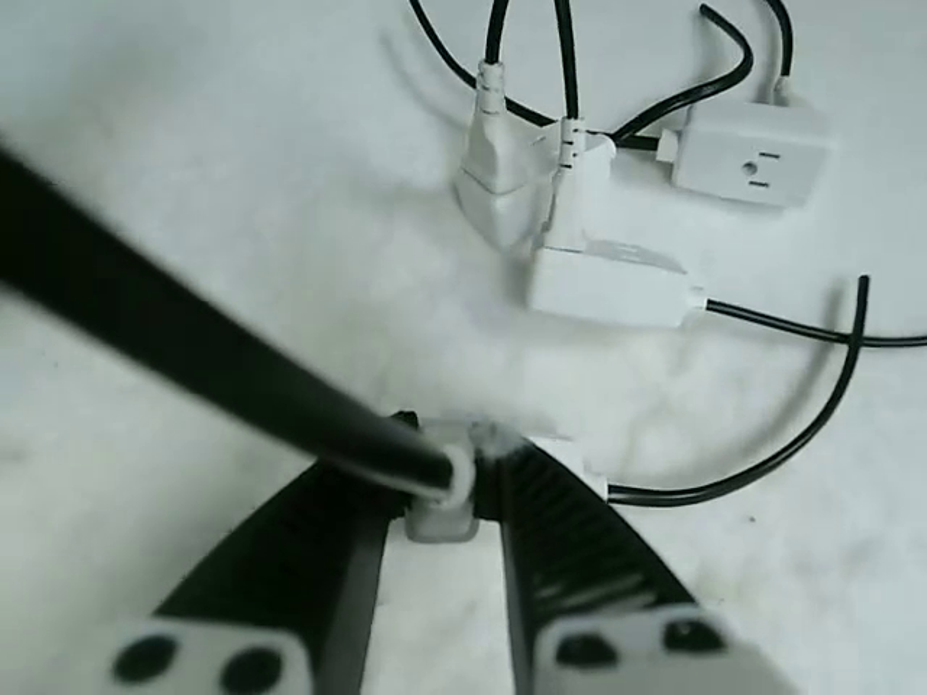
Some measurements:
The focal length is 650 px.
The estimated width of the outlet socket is 0.033 metres.
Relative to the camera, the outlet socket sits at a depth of 0.226 metres.
